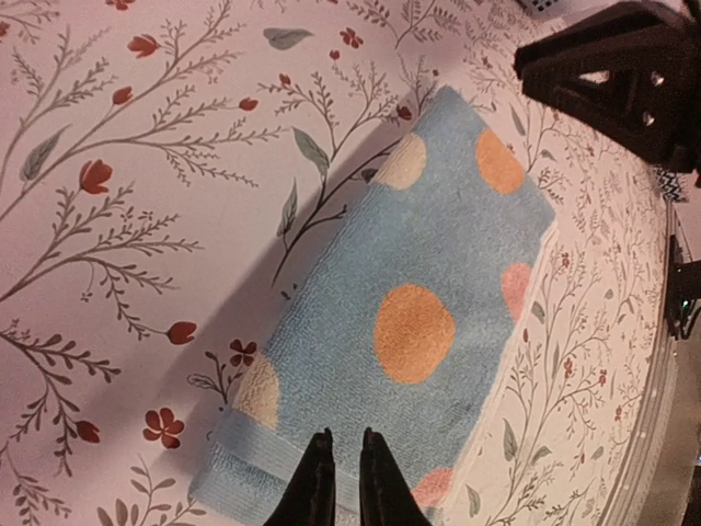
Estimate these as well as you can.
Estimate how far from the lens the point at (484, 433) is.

The camera sees the point at (484, 433) at a depth of 19.5 cm.

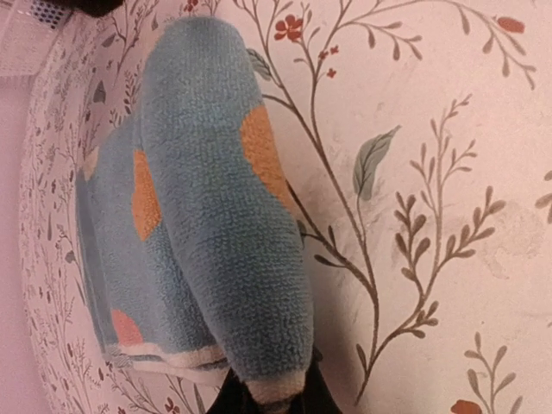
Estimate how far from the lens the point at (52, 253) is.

The camera sees the point at (52, 253) at a depth of 24.8 cm.

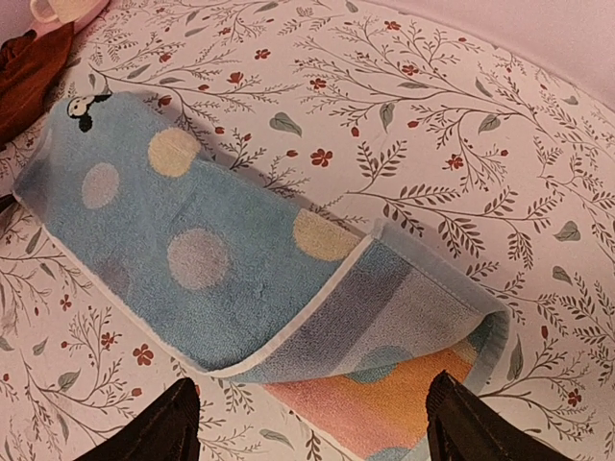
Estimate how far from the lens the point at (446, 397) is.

The camera sees the point at (446, 397) at a depth of 8.0 cm.

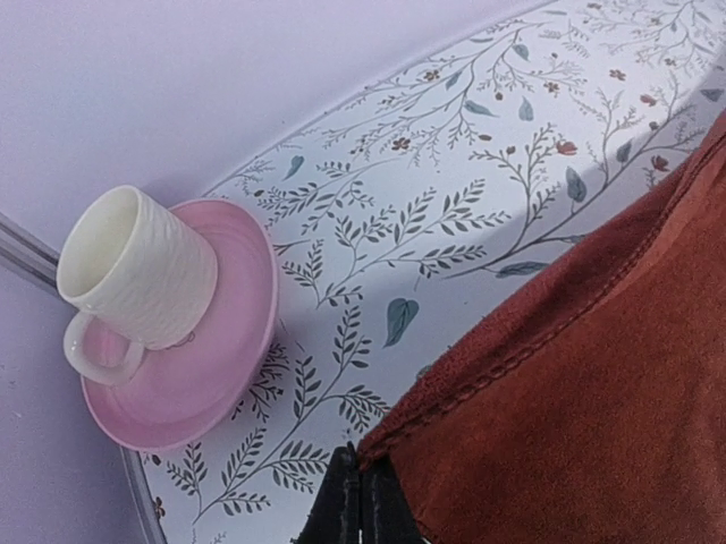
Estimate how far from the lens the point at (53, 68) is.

The camera sees the point at (53, 68) at a depth of 20.5 cm.

